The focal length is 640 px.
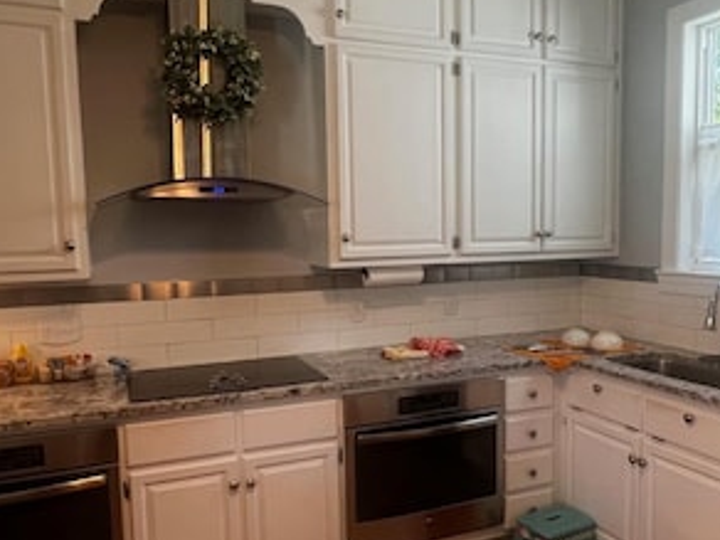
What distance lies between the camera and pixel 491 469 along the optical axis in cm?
281

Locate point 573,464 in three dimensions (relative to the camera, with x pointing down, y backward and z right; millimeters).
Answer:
(901, -2894, 989)

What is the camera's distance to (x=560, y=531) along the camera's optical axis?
8.69 feet

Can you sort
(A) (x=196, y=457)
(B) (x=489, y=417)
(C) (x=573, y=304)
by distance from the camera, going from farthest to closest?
(C) (x=573, y=304) → (B) (x=489, y=417) → (A) (x=196, y=457)

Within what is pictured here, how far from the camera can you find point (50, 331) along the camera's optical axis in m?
2.64

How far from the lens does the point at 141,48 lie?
2.71 metres

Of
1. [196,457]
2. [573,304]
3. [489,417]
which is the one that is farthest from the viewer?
[573,304]

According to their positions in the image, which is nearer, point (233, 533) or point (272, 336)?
point (233, 533)

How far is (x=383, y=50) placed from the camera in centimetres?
279

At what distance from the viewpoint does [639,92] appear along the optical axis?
3.20m

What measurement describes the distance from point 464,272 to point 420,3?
1332mm

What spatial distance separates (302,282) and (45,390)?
1.15 m

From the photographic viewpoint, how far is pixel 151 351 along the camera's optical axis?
2794mm

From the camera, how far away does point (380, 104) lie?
110 inches

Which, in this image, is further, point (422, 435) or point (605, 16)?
point (605, 16)

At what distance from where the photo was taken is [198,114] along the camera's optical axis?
97.8 inches

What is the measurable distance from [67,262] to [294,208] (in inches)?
39.2

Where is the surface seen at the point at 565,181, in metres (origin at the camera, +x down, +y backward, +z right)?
(-0.45, -3.21, 1.05)

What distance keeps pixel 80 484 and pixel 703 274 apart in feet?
8.90

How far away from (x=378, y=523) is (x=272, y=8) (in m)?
2.17

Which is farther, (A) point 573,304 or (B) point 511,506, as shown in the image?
(A) point 573,304

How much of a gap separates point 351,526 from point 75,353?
1.33m

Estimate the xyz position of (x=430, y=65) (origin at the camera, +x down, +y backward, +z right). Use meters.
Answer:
(-0.91, -2.87, 0.32)
